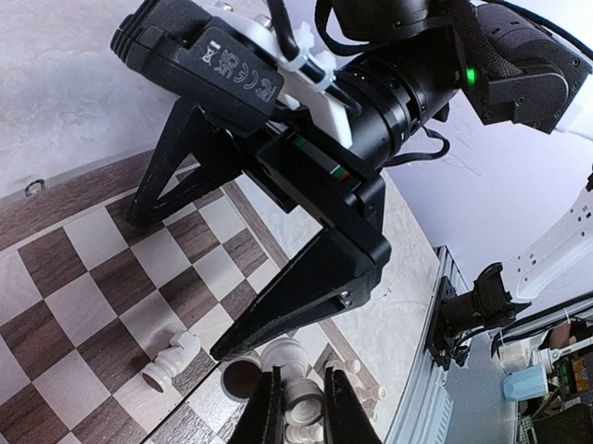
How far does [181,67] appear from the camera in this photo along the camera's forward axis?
0.073 meters

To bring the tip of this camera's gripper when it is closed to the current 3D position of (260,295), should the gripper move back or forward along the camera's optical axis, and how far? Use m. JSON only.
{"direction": "forward", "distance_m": 0.031}

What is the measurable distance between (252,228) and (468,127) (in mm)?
522

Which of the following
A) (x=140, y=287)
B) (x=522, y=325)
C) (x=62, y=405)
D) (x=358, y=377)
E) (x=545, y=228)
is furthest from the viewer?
(x=522, y=325)

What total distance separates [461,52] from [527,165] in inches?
20.97

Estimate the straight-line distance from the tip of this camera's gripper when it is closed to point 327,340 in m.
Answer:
0.174

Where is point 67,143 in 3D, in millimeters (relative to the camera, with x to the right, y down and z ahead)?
(-165, -57, 190)

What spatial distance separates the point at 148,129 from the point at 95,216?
114mm

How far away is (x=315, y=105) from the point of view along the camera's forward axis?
0.120 m

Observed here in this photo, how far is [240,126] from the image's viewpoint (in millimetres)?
102

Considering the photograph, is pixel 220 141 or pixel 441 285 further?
pixel 441 285

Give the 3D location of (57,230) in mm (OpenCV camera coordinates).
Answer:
(-131, 5, 146)

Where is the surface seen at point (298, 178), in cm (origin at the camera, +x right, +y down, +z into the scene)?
(0.0, -1.7, 12.8)

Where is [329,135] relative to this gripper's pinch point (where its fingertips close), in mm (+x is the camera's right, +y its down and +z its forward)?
(12, -87, 39)

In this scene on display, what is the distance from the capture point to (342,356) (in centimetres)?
26.4

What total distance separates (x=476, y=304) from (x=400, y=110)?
42.1 centimetres

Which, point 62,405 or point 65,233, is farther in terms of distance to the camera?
point 65,233

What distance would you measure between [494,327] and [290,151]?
0.462m

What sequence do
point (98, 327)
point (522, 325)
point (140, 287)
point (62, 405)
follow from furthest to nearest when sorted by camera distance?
point (522, 325) → point (140, 287) → point (98, 327) → point (62, 405)

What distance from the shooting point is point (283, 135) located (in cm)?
13.7

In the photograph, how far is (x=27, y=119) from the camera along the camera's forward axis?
17.0 cm

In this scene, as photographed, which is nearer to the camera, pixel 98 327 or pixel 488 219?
pixel 98 327

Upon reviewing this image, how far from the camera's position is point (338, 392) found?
0.248ft

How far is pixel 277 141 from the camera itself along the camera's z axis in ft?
0.449

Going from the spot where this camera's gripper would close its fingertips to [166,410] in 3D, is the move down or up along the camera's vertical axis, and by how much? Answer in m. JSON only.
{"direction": "down", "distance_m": 0.050}

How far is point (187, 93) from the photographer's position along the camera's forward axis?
8.1 centimetres

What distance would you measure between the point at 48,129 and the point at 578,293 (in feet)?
3.039
